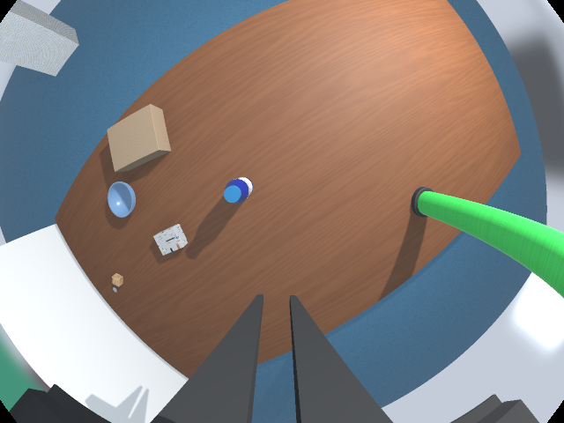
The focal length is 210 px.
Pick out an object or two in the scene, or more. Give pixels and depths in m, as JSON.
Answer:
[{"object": "box", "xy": [171, 239], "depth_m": 0.492}, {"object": "cube", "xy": [117, 279], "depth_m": 0.525}, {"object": "bottle", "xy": [235, 191], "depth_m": 0.367}, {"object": "bowl", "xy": [121, 199], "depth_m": 0.496}]

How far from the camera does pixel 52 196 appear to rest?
134.9 cm

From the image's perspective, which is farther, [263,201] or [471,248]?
[471,248]

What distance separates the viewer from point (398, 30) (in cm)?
41.9

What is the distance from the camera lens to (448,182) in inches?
20.79

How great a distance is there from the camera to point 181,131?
47.4 cm

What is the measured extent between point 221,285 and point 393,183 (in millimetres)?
562

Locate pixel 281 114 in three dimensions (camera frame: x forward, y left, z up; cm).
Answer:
(47.7, 0.1, 23.7)

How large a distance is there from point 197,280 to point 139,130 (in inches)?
17.27

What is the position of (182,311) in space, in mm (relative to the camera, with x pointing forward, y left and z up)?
(585, 324, -327)

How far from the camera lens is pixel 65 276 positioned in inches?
19.41

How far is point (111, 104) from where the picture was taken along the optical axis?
123.1 centimetres

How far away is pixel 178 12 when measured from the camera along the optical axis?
3.553ft

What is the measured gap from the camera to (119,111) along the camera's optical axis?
1.254 metres

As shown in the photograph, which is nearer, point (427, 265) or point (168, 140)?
point (168, 140)

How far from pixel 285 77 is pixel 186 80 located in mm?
263

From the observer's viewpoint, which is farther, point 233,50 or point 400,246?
point 400,246

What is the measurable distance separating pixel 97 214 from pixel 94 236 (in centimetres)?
8.7
